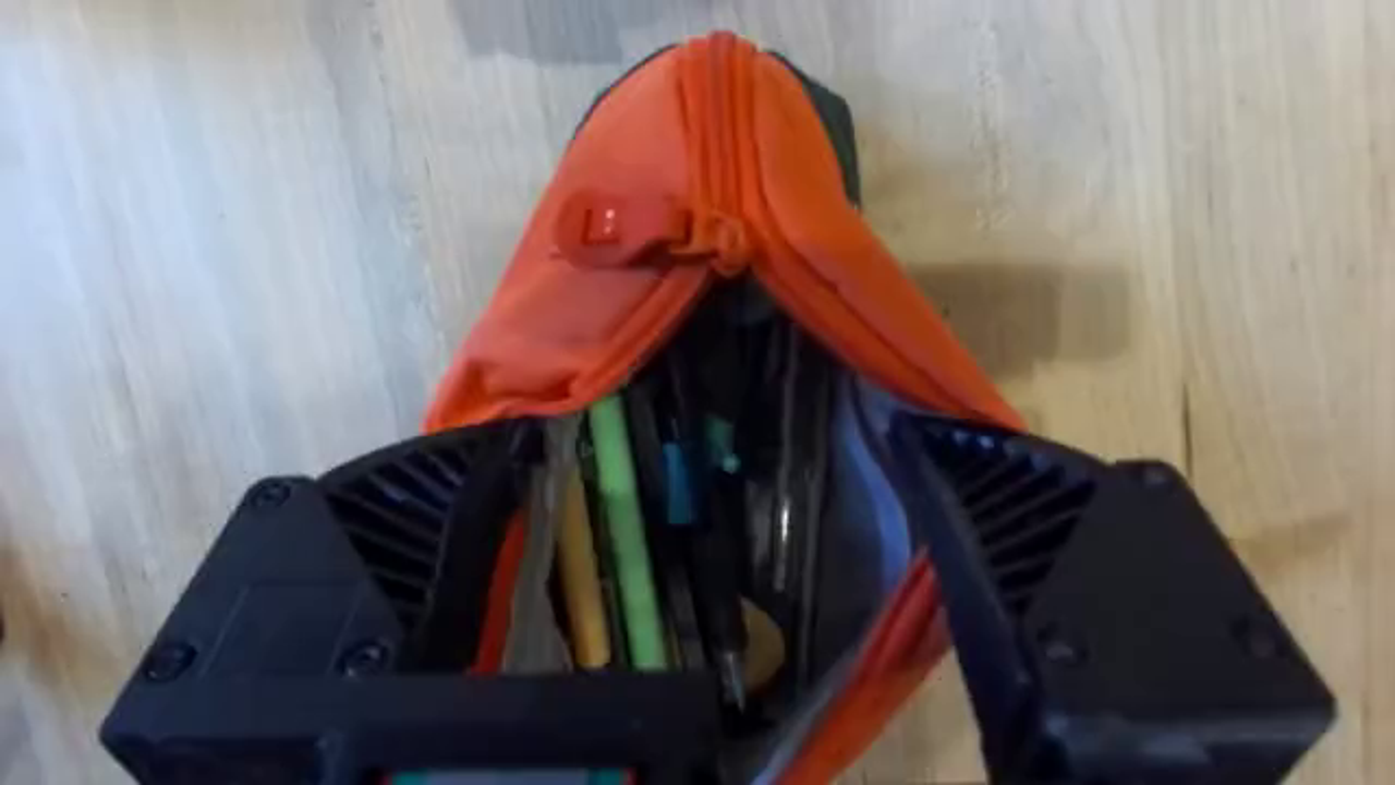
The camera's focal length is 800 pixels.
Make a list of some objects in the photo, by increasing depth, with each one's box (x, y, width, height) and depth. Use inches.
orange pencil case: [425, 33, 597, 750]; 7.3 in
light green pen: [589, 395, 78, 274]; 8.7 in
yellow pencil: [558, 467, 52, 202]; 8.8 in
black pen: [658, 351, 90, 358]; 9.1 in
black pen: [621, 375, 85, 294]; 9.3 in
black pen: [767, 323, 66, 364]; 9.3 in

